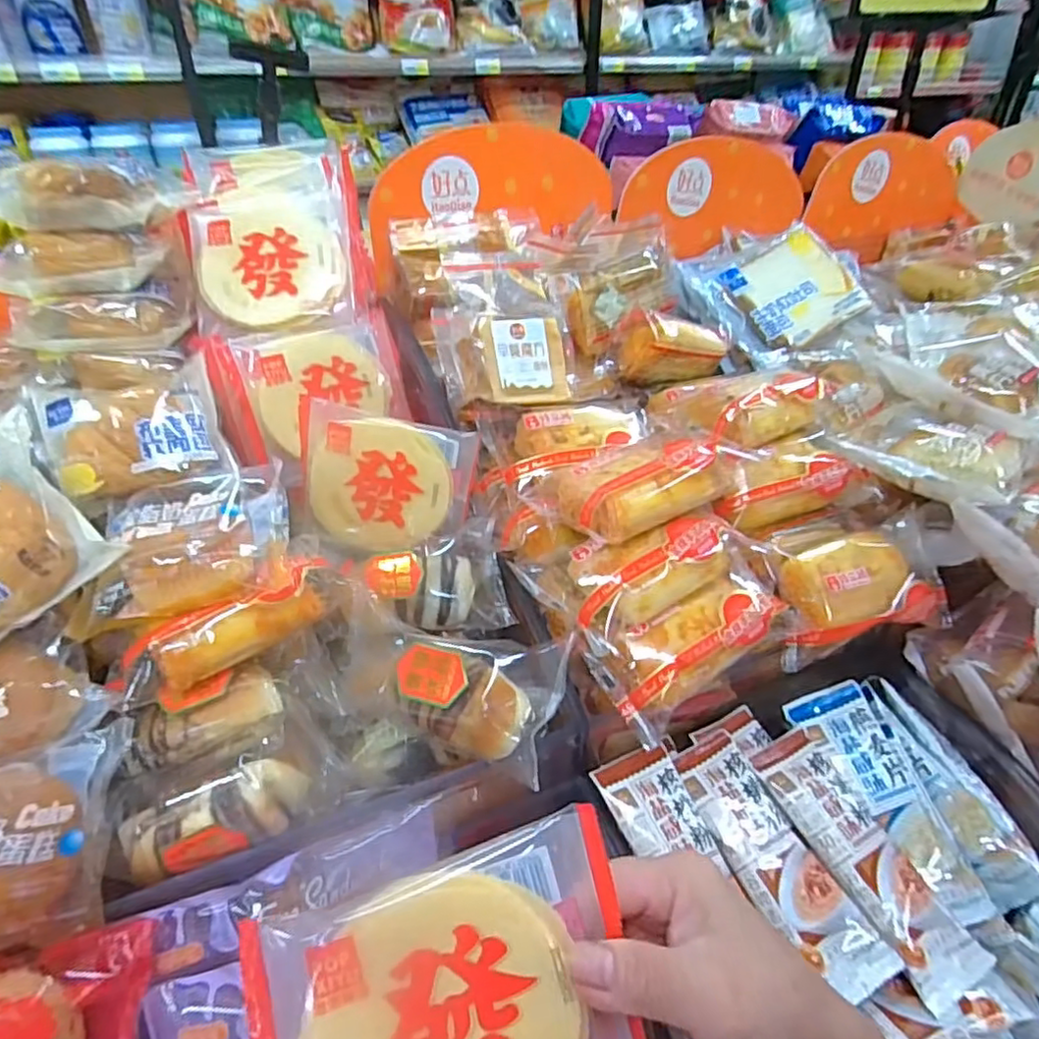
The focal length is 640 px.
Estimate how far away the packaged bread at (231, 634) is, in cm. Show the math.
Endpoints: (123, 693), (348, 581)
Actual span ≈ 16.1 cm
Apparent span = sqrt((348 - 123)^2 + (693 - 581)^2) = 251 px
Distance from the camera = focal length * actual span / apparent span = 640 * 16.1 / 251 = 41.1 cm
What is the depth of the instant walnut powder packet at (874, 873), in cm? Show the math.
Endpoints: (774, 742), (967, 990)
Actual span ≈ 20.8 cm
Apparent span = sqrt((967 - 774)^2 + (990 - 742)^2) = 314 px
Distance from the camera = focal length * actual span / apparent span = 640 * 20.8 / 314 = 42.4 cm
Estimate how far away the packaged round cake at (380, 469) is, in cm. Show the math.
Endpoints: (304, 478), (473, 478)
Actual span ≈ 13.3 cm
Apparent span = 473 - 304 = 169 px
Distance from the camera = focal length * actual span / apparent span = 640 * 13.3 / 169 = 50.4 cm
